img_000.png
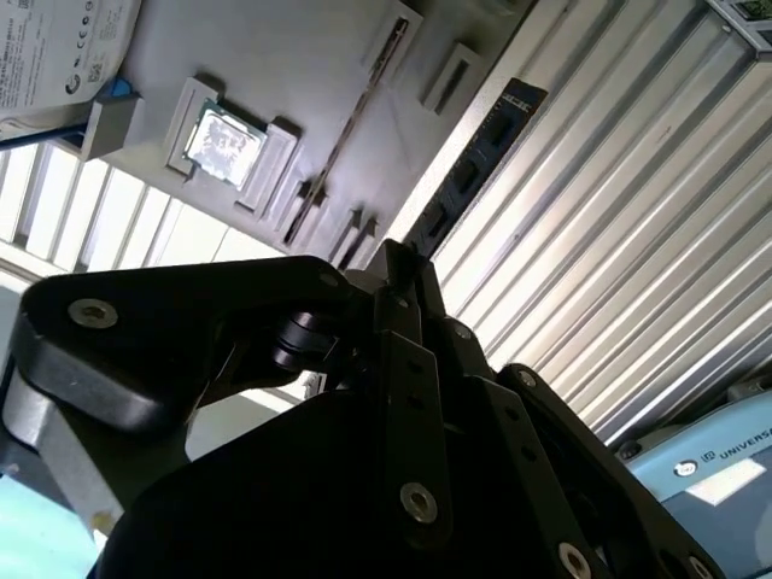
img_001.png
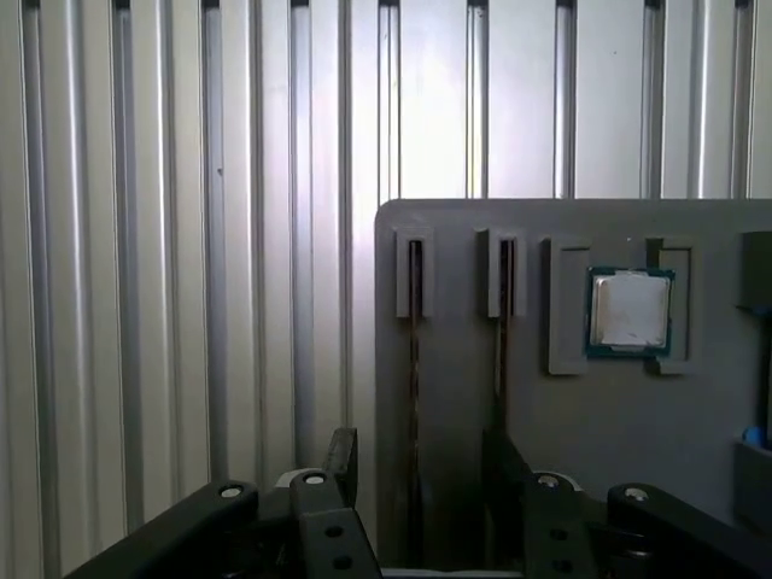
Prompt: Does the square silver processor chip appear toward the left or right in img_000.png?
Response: left

